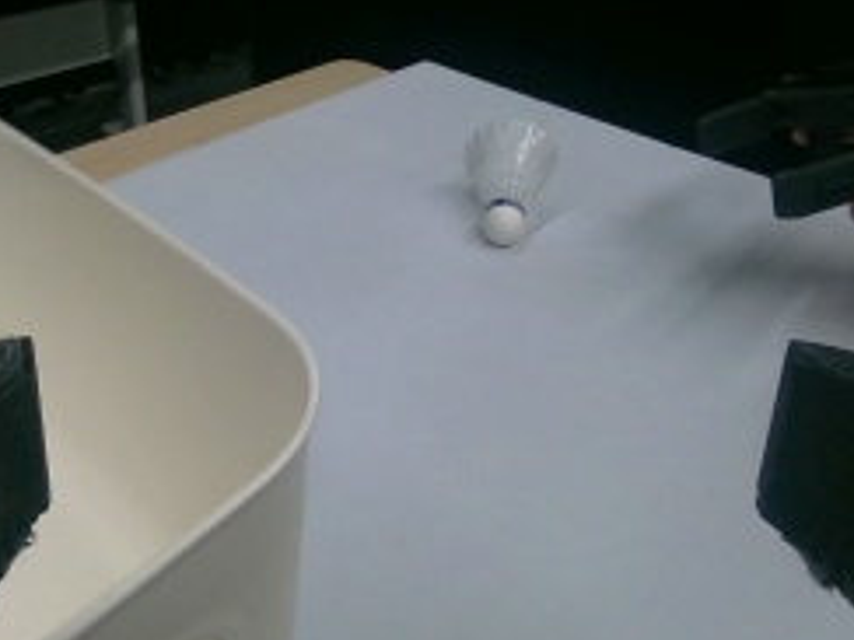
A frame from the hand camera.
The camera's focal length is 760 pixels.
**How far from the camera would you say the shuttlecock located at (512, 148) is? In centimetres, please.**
49.5 centimetres.

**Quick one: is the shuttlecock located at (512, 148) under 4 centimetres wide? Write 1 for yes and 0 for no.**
0

